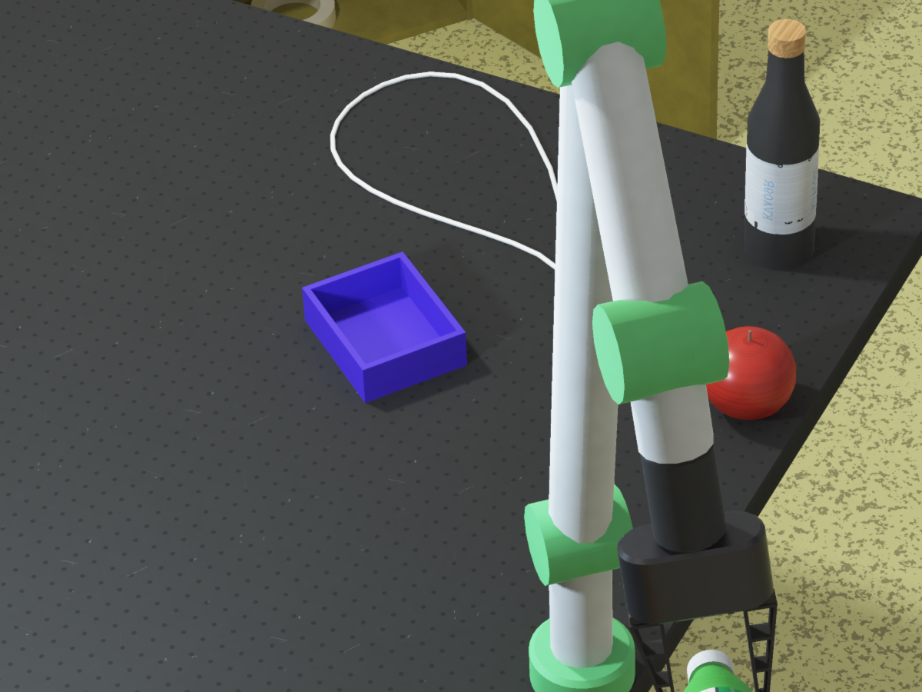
Question: Check whether the distance from the camera to the bottle @ (782, 158) is below 5 m. (Y/N)
Answer: Y

Question: Check whether the distance from the camera to the tray @ (384, 327) is below 5 m. (Y/N)
Answer: Y

Question: Check whether the distance from the camera to pixel (28, 220) is below 1 m. (Y/N)
Answer: N

Question: Check whether the distance from the camera to pixel (859, 154) is below 2.8 m. (Y/N)
Answer: N

Question: Check whether the distance from the camera to pixel (607, 141) is below 0.91 m. (Y/N)
Answer: N

Question: Check whether the distance from the camera to pixel (691, 12) is below 2 m. (Y/N)
Answer: N

Question: For pixel (472, 9) and pixel (684, 423), which is farther from the camera?
Answer: pixel (472, 9)

